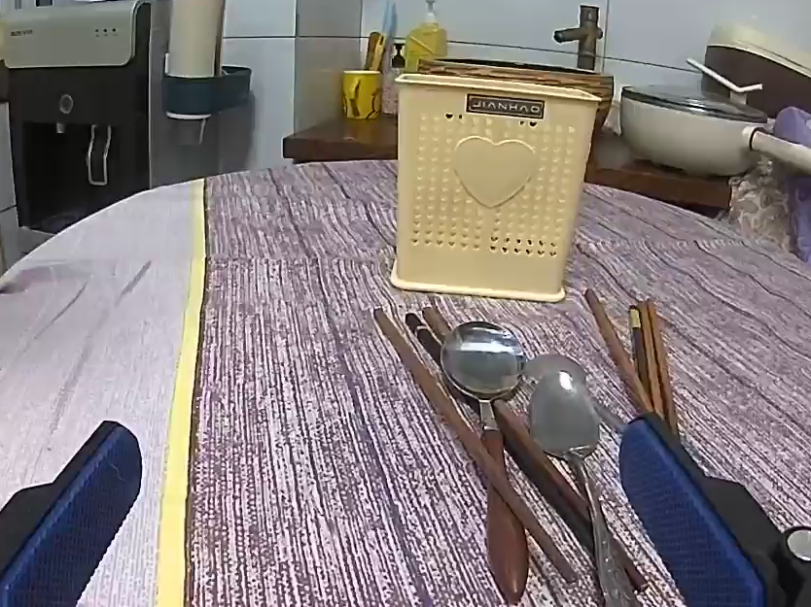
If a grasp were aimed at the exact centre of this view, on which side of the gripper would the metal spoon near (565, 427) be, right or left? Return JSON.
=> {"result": "right"}
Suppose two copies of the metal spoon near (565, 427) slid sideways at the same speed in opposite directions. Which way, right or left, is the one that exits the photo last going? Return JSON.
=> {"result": "left"}
